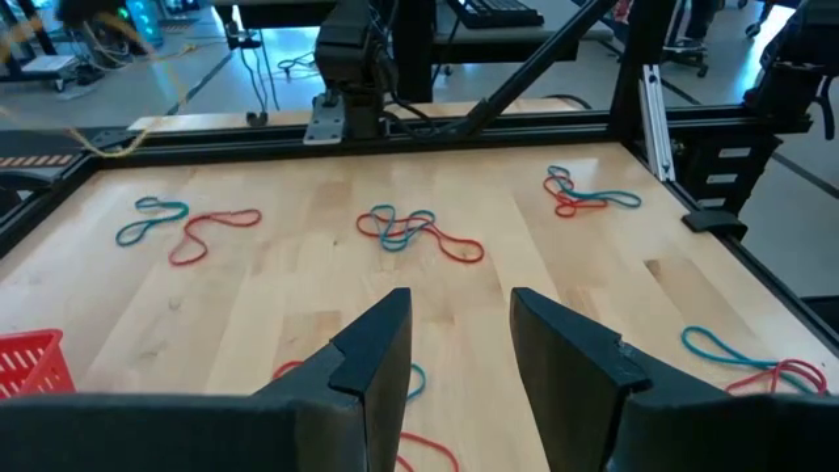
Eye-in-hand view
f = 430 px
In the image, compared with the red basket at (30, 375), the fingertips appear higher.
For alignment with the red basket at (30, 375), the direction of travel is left.
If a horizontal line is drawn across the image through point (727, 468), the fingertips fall above it.
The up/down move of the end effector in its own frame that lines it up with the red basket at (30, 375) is 11 cm down.
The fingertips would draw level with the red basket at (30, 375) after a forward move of 11 cm.
